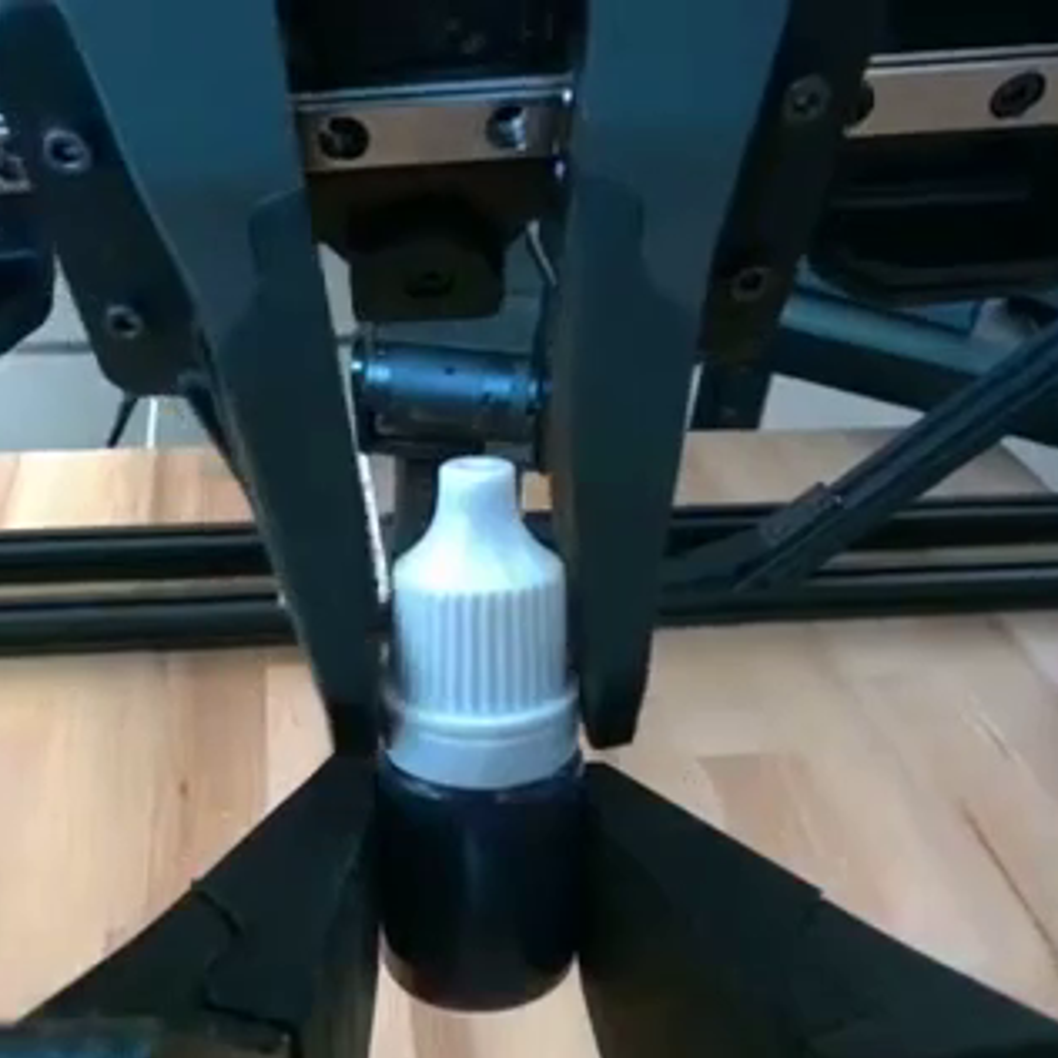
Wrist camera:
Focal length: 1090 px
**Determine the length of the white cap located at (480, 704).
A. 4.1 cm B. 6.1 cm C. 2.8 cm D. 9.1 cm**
C. 2.8 cm

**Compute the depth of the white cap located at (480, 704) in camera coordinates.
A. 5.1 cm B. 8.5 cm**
B. 8.5 cm

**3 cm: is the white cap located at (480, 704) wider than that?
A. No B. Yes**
A. No

